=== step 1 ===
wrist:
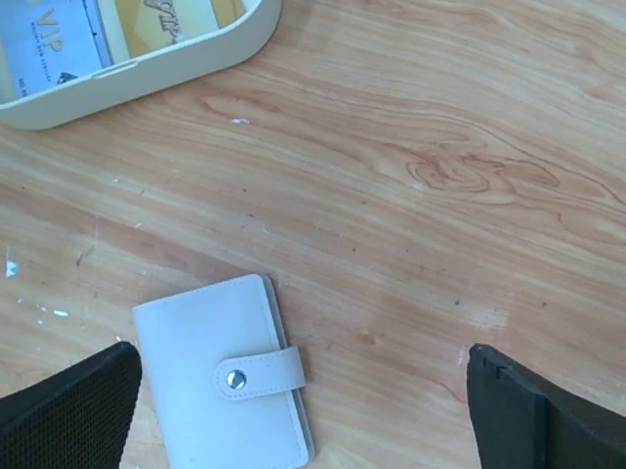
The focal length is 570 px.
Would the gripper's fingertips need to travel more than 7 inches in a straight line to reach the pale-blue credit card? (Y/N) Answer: Y.
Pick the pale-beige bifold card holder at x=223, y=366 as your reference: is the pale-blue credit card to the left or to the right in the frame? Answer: left
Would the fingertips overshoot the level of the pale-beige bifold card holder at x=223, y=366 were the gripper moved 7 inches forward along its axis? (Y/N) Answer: Y.
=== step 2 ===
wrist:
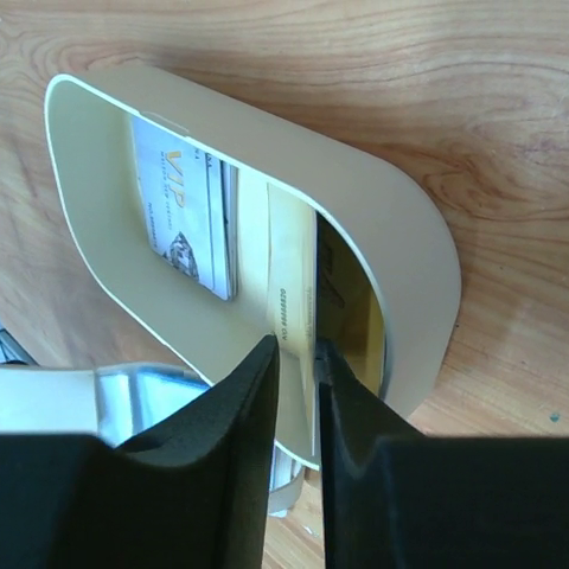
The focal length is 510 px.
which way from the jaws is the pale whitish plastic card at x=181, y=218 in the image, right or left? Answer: left
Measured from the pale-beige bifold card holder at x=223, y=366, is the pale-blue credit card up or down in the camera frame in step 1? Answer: up
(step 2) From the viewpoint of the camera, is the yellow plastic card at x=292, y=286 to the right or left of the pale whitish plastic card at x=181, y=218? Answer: right
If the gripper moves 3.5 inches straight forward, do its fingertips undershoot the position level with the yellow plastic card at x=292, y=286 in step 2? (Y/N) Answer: N.
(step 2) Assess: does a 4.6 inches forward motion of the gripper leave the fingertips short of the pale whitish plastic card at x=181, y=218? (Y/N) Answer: N.
